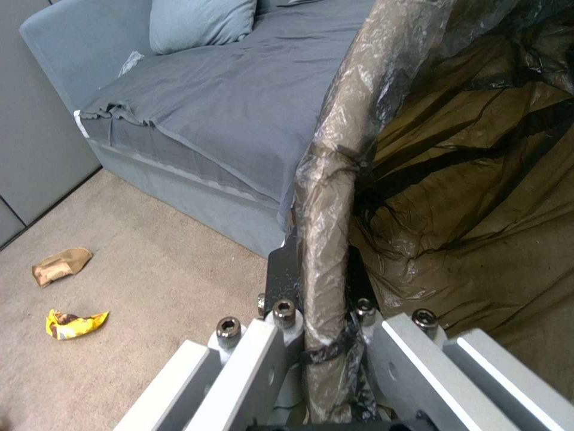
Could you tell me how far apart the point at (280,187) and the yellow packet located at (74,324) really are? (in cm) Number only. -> 64.6
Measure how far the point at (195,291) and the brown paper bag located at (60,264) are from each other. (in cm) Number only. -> 54.8
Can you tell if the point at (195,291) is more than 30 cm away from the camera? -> yep
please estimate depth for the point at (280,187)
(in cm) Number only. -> 46.9
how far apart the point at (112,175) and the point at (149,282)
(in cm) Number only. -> 72.4
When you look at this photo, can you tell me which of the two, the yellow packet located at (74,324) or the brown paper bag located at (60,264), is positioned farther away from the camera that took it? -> brown paper bag
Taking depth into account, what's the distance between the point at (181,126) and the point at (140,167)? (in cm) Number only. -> 43.8
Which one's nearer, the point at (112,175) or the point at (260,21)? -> point at (260,21)
